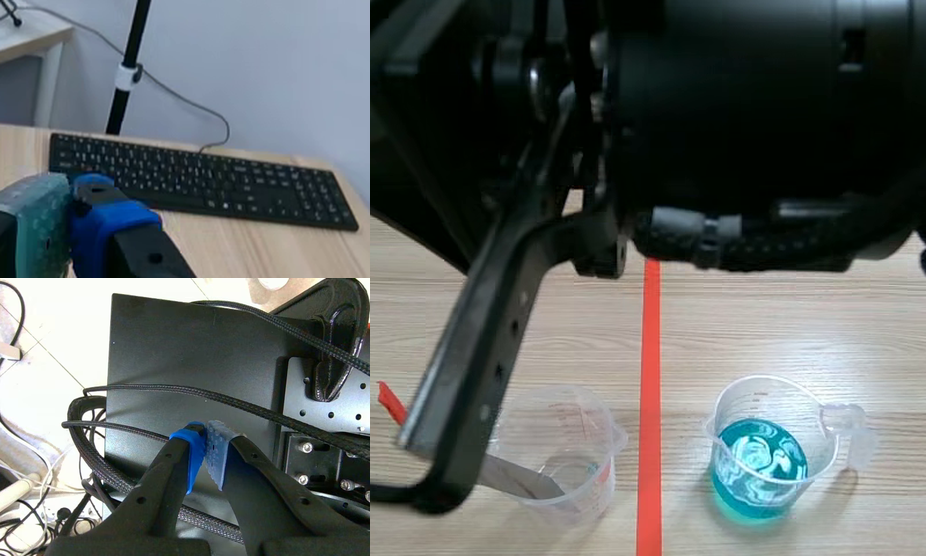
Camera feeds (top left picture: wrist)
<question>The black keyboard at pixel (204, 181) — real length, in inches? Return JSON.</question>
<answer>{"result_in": 16}</answer>
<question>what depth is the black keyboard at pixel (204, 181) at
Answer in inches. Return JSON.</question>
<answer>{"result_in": 28}</answer>
